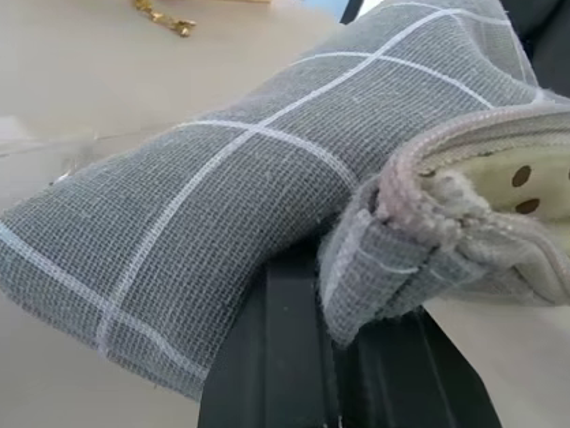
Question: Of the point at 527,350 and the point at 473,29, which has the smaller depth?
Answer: The point at 473,29

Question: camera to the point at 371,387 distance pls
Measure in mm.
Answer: About 59 millimetres

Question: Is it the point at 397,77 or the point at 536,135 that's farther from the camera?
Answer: The point at 397,77

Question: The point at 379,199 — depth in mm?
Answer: About 61 millimetres

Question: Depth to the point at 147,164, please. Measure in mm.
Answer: About 92 millimetres

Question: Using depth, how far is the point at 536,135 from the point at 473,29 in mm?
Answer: About 65 millimetres

